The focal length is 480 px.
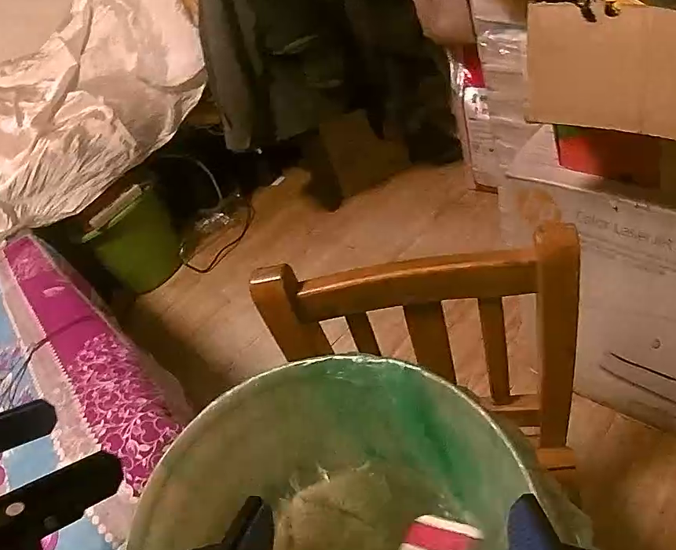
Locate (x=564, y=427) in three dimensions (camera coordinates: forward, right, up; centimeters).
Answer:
(42.3, 22.5, -14.4)

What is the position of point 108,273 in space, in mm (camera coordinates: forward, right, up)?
(1437, -735, 37)

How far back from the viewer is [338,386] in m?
0.30

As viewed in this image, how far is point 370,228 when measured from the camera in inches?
54.82

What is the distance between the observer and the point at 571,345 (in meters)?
0.36

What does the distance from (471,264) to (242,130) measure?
3.189 feet

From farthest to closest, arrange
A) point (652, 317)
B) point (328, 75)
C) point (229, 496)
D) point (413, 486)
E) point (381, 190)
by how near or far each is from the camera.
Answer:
point (381, 190)
point (328, 75)
point (652, 317)
point (413, 486)
point (229, 496)

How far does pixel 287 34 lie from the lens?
3.415 ft

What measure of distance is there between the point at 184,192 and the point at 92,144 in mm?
398

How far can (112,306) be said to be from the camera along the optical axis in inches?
57.93

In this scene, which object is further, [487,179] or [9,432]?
[487,179]

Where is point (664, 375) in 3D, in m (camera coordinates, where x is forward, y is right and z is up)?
(0.594, 0.488, -0.130)

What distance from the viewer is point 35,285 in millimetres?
676

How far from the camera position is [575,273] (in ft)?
1.06

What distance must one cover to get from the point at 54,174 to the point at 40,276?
25.25 inches

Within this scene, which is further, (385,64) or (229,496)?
(385,64)

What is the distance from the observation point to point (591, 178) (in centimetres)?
53.6

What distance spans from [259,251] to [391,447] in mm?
1203

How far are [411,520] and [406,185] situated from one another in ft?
4.12

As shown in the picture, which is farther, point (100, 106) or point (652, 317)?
point (100, 106)

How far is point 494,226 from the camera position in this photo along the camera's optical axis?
1227mm

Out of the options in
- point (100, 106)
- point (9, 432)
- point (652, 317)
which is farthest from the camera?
point (100, 106)

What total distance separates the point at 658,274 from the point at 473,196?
867 millimetres
